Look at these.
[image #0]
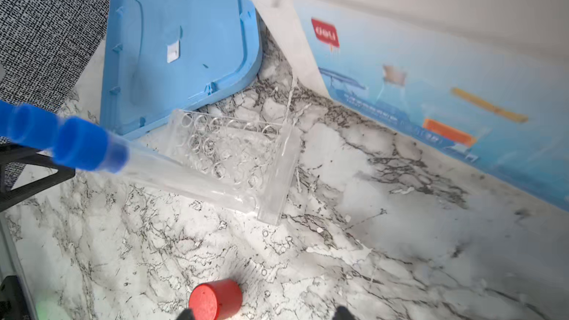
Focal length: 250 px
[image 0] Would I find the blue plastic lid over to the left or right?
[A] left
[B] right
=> [A]
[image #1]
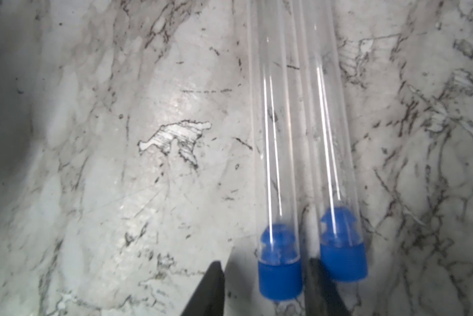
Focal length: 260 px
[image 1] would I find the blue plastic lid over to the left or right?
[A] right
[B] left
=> [A]
